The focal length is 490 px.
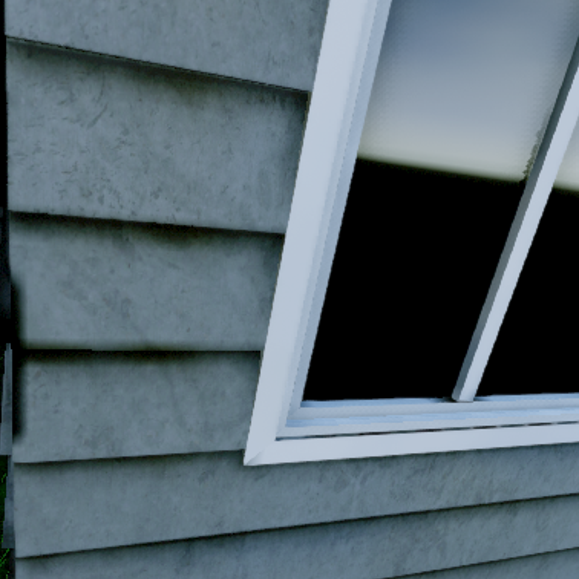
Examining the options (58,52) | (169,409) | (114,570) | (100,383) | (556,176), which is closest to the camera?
(58,52)

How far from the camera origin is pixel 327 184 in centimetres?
97

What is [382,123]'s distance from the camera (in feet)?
3.45

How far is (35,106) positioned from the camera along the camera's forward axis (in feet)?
2.40

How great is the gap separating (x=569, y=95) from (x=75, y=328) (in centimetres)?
114

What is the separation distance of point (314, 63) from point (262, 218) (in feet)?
0.90

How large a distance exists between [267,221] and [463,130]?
1.61ft

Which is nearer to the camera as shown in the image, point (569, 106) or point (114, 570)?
point (114, 570)

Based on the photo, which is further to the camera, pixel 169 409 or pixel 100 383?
pixel 169 409

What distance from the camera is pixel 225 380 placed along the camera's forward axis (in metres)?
1.03

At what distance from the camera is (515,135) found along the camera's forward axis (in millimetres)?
1199

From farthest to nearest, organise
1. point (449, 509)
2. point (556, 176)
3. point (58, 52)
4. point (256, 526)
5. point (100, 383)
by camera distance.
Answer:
point (449, 509) > point (556, 176) > point (256, 526) > point (100, 383) > point (58, 52)

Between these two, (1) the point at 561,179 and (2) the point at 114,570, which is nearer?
(2) the point at 114,570

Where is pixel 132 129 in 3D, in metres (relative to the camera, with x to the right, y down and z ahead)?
(-0.26, -0.26, 0.80)

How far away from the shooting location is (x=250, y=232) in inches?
37.6

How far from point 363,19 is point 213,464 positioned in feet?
3.08

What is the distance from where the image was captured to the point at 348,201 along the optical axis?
1.08 metres

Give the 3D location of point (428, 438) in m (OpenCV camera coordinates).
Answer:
(0.35, 0.40, 1.33)

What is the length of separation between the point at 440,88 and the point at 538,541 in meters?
1.50

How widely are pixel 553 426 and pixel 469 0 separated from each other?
1.14m

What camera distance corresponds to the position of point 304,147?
0.93m

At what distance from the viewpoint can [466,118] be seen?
113 cm

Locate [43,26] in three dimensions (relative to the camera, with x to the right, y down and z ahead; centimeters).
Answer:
(-36, -38, 70)
